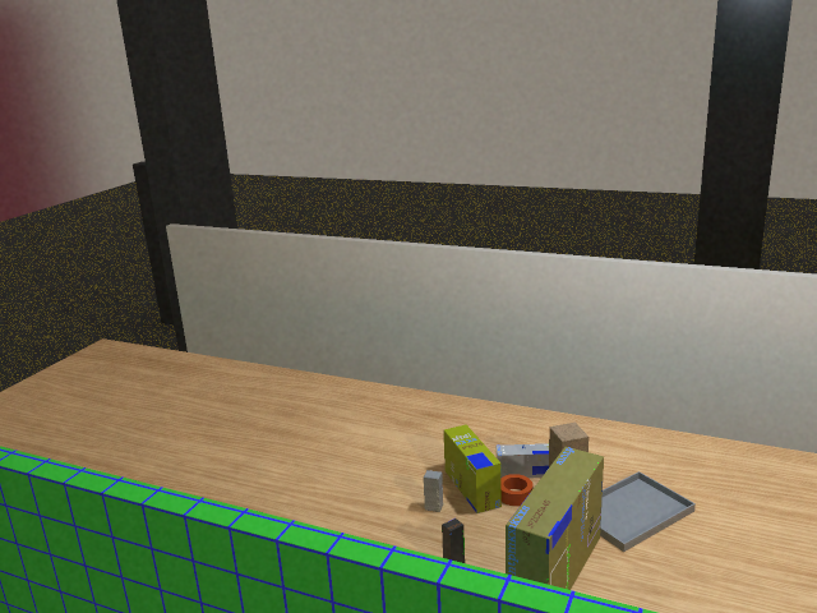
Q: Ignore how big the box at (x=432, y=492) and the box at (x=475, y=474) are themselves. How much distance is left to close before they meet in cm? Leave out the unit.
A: 3.3
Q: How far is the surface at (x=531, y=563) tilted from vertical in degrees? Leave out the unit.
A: 0
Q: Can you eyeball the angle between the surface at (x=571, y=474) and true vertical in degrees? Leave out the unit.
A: 90
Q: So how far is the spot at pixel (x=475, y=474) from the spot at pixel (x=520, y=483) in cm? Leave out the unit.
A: 9.6
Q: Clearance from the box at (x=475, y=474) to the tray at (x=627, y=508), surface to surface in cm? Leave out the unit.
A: 8.9
